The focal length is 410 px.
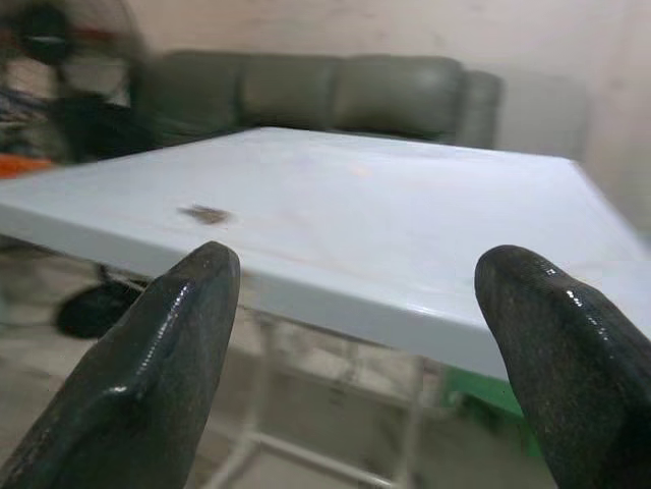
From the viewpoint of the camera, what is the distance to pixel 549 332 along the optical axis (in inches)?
2.83

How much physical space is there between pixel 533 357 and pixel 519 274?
0.65 inches

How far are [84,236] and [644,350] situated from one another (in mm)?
439

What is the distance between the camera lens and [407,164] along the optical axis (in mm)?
765

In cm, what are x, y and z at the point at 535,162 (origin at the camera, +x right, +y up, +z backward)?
(42.2, 15.4, -82.3)

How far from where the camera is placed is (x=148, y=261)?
368 mm

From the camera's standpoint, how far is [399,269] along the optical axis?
340mm

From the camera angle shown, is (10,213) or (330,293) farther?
(10,213)

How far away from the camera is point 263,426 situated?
3.486 ft

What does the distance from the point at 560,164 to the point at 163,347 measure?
2.999ft

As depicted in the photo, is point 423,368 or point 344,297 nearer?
point 344,297

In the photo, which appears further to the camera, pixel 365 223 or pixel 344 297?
pixel 365 223

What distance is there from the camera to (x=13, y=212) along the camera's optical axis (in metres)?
0.44

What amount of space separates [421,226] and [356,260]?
0.405 ft

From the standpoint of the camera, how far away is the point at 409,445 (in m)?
0.75

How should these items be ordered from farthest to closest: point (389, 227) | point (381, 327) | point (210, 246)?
1. point (389, 227)
2. point (381, 327)
3. point (210, 246)

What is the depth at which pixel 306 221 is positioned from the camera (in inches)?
17.51

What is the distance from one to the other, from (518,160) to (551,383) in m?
0.85

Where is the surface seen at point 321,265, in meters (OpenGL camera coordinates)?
(-0.003, -0.022, -0.341)

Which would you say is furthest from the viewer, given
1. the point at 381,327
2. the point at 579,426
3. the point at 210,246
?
the point at 381,327

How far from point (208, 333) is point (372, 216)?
40.2 centimetres

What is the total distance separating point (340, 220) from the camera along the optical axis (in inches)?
17.69

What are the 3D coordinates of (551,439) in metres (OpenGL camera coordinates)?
(0.040, -0.035, -0.072)
